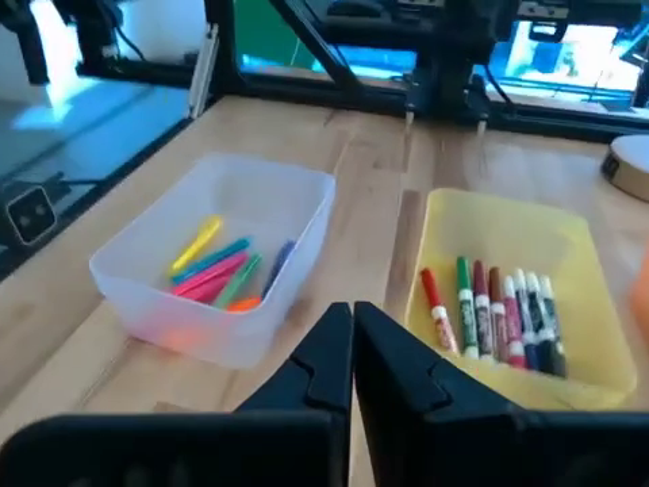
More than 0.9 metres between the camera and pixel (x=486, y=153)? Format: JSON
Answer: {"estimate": false}
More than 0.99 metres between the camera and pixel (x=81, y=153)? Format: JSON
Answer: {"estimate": false}
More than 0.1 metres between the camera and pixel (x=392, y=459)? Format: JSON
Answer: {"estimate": false}
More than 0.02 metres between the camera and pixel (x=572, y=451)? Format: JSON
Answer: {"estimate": true}
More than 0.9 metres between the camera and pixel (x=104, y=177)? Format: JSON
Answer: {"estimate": false}
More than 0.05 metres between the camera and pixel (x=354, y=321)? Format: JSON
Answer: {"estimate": true}
